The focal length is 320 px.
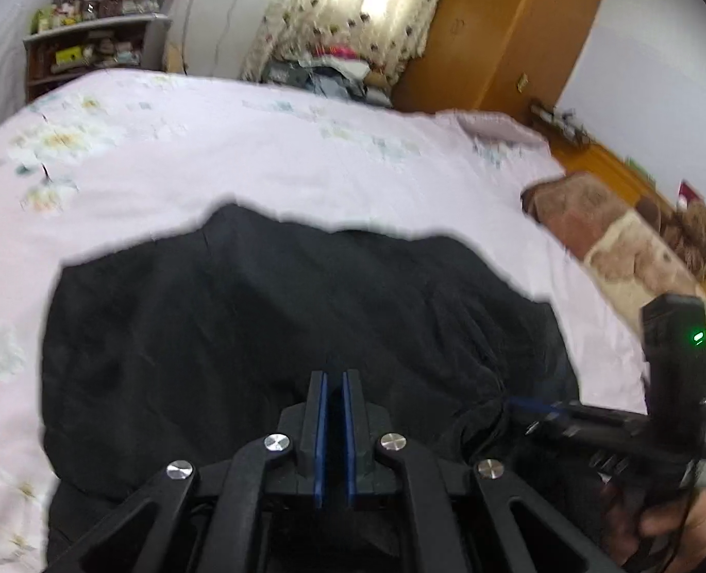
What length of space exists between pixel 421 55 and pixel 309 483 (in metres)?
2.083

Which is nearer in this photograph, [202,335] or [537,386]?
[202,335]

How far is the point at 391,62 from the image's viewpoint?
1.572 metres

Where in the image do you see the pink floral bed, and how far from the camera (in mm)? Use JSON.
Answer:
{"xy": [233, 149], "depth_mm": 456}

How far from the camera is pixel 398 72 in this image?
5.383 ft

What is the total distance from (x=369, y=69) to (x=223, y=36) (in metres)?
0.856

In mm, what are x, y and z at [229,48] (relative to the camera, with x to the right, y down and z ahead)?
(-668, -1366, 1326)

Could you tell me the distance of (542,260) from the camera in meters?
0.600

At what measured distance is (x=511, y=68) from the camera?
1088mm

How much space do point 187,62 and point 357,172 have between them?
1.605 meters

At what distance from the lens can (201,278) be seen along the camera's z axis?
18.0 cm

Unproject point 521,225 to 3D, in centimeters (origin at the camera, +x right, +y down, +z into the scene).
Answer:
(42.4, -15.5, 70.9)

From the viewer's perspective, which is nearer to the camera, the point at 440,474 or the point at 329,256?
the point at 440,474

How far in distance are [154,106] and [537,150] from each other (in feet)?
4.507

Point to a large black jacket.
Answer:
[285, 335]

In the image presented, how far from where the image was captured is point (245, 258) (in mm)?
202

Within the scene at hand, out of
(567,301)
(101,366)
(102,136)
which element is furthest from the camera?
(567,301)

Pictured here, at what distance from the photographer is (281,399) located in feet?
0.528

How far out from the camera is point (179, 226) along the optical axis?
29.7cm
